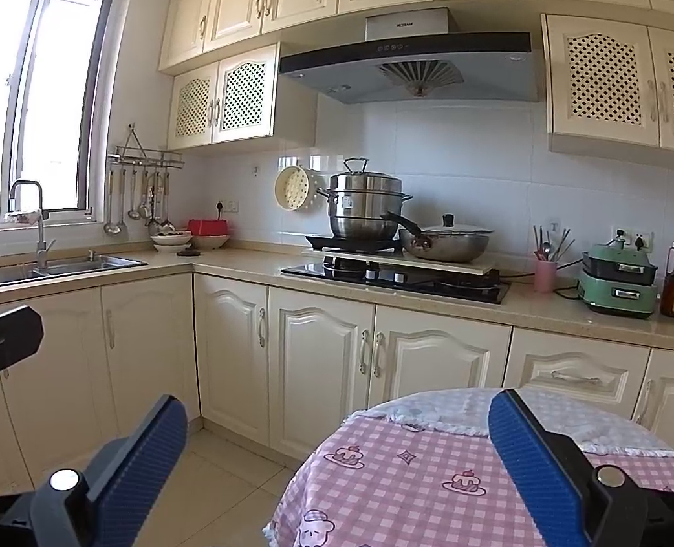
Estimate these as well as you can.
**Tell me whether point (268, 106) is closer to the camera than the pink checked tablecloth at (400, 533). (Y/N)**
N.

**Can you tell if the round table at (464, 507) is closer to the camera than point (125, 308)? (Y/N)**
Y.

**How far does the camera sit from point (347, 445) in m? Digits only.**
0.514

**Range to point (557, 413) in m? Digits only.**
0.589

